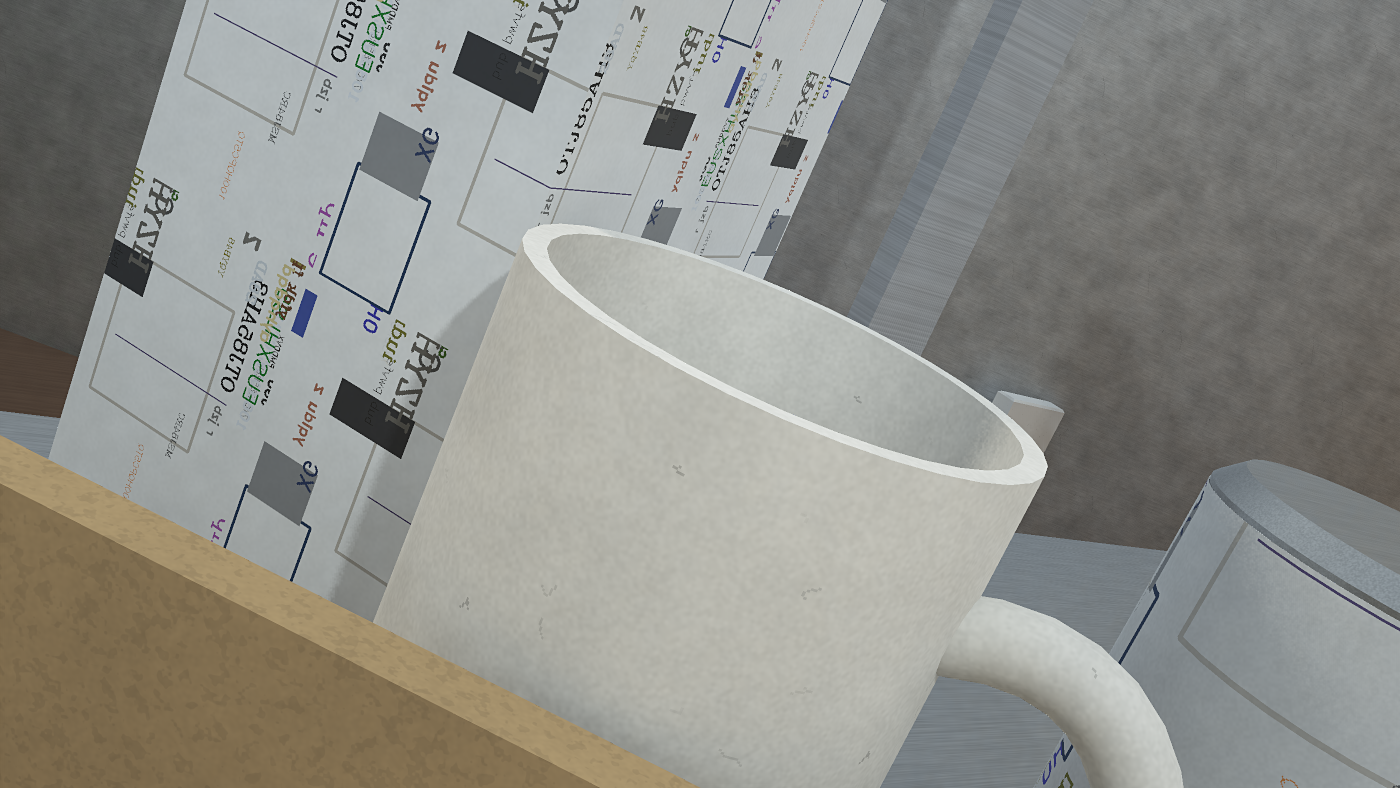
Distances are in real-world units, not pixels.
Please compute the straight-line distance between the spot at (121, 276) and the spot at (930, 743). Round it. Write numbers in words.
Twenty-two centimetres.

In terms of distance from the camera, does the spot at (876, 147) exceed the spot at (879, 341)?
Yep.

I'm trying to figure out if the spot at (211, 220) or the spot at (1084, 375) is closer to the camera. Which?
The spot at (211, 220).

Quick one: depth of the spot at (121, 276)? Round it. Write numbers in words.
Twenty-one centimetres.

